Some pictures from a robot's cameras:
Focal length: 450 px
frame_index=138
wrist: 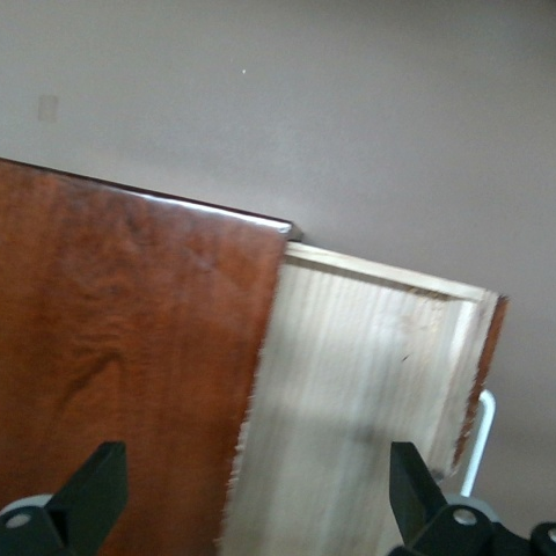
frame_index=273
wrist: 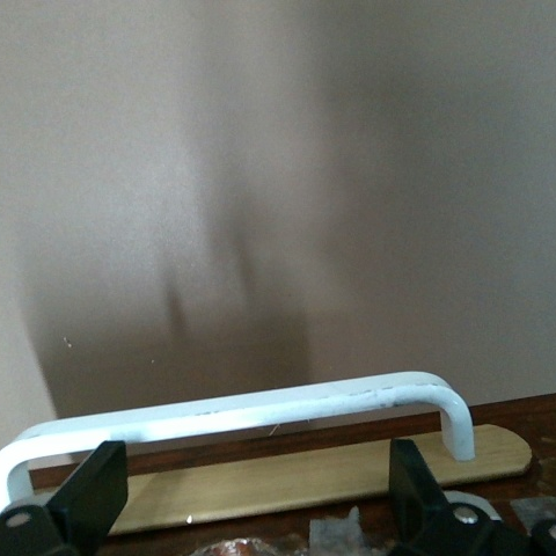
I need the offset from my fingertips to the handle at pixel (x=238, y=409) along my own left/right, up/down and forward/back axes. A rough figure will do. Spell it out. one centimetre to the left, then two centimetres up, then one centimetre back
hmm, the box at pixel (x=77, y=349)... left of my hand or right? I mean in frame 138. left
